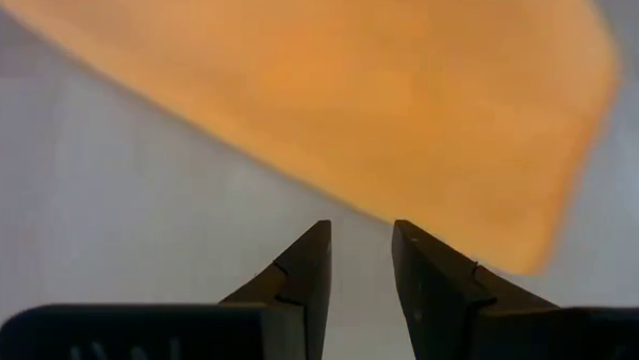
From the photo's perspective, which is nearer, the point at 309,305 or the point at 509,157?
the point at 309,305

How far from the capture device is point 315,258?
3.08 inches

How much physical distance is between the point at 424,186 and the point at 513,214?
0.145 feet

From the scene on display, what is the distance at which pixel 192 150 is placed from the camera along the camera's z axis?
0.173 m

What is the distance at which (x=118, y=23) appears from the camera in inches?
7.25

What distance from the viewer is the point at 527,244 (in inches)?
6.25

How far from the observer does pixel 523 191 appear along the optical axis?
6.39 inches

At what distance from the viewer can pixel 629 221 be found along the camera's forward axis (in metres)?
0.158

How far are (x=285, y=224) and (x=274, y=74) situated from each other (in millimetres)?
76

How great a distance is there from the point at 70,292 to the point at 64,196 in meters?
0.047

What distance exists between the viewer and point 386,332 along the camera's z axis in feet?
0.513

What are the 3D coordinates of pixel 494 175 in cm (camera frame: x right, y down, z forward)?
(8.5, -0.2, 16.4)

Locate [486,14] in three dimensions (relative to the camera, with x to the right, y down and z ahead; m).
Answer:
(0.087, -0.086, 0.176)

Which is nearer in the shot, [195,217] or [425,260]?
[425,260]

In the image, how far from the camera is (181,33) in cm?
18.2

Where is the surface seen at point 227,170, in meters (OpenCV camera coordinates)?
(-0.045, -0.004, 0.171)

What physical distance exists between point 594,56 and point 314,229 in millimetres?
176

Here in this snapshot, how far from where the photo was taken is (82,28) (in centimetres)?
18.5

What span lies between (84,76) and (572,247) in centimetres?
25.8

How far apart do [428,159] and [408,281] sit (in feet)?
0.307

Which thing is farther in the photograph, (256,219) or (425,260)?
(256,219)
